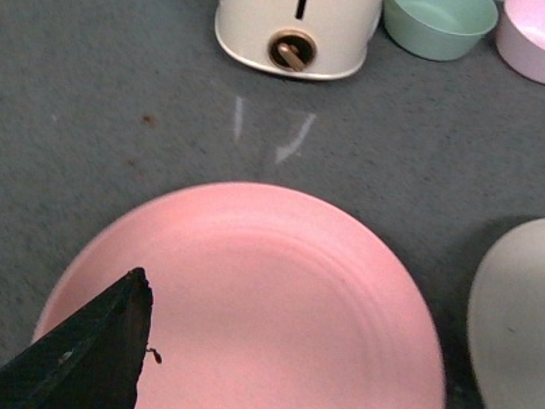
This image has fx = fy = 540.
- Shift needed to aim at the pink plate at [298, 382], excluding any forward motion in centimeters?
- 2.3 cm to the left, 19.6 cm down
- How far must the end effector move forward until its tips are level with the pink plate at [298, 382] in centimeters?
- 13.9 cm
